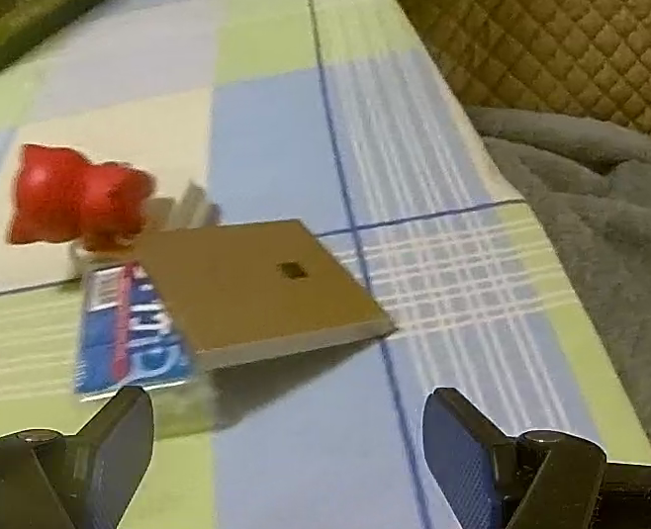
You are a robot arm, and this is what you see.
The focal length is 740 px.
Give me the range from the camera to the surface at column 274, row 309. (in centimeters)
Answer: Depth: 30.9 cm.
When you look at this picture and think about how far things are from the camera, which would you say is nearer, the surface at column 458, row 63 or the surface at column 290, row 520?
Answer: Should be the surface at column 290, row 520.
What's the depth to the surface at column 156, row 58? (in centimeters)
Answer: Looks like 54.6 cm.
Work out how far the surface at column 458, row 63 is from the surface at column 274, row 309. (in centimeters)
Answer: The distance is about 51.5 cm.
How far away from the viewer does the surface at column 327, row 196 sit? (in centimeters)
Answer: The camera is 40.0 cm from the surface at column 327, row 196.
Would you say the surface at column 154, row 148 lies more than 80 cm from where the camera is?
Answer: no
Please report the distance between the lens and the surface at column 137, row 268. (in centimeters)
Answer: About 33.0 cm.
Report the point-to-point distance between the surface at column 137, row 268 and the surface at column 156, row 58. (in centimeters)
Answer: Straight line: 27.3 cm.
